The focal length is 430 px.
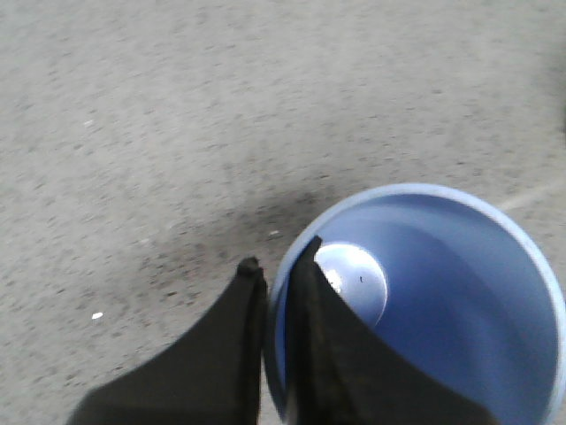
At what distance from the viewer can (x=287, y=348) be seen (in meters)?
0.109

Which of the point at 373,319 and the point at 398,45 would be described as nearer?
the point at 373,319

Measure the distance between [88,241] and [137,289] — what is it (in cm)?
4.3

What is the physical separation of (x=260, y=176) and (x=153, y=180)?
0.221 feet

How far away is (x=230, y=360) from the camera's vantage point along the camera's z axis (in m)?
0.070

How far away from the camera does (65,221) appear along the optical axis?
26.8 centimetres

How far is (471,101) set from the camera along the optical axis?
0.938ft

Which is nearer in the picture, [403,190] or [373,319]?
[403,190]

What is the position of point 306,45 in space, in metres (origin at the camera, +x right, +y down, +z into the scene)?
(0.015, -0.100, 0.297)

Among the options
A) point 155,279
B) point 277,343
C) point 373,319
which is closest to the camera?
point 277,343

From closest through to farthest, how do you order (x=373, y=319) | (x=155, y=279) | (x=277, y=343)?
(x=277, y=343) < (x=373, y=319) < (x=155, y=279)

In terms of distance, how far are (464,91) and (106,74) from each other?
0.781 feet

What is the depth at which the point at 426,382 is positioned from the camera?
0.226 feet

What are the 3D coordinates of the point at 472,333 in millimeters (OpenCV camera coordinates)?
(63, 47, 146)

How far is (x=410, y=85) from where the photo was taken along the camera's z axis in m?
0.289

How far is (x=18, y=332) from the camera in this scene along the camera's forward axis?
0.252 m

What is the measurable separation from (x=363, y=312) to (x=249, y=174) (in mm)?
120

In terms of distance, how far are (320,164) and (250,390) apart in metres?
0.205

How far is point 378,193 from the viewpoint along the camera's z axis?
12.7 centimetres

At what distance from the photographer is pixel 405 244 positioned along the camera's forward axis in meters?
0.167

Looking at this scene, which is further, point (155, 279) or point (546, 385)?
point (155, 279)

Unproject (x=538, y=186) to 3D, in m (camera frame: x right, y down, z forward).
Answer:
(0.158, -0.004, 0.271)

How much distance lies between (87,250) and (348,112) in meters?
0.183
